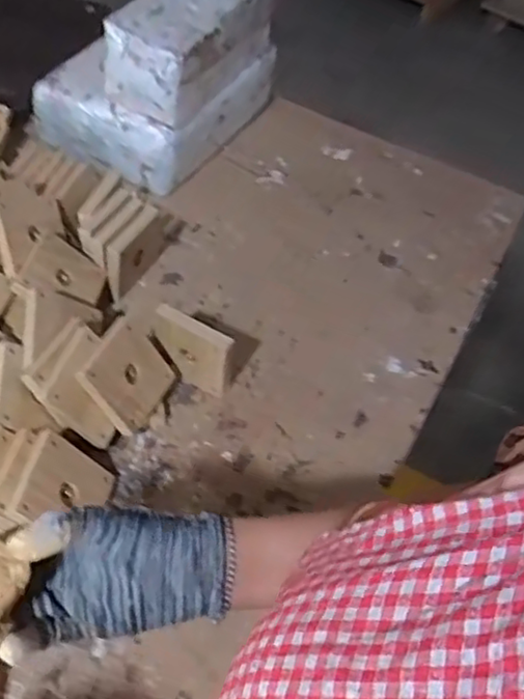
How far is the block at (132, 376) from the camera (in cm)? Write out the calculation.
Edge pixels: (154, 344), (100, 407)
True span ≈ 8.1 cm
Apparent span = sqrt((154 - 100)^2 + (407 - 344)^2) = 83 px
Focal length ≈ 700 px
Depth = focal length * true span / apparent span = 700 * 8.1 / 83 = 68.3 cm
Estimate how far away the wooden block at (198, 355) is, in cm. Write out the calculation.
Edge pixels: (153, 332), (230, 370)
True span ≈ 8.8 cm
Apparent span = sqrt((230 - 153)^2 + (370 - 332)^2) = 86 px
Depth = focal length * true span / apparent span = 700 * 8.8 / 86 = 71.6 cm
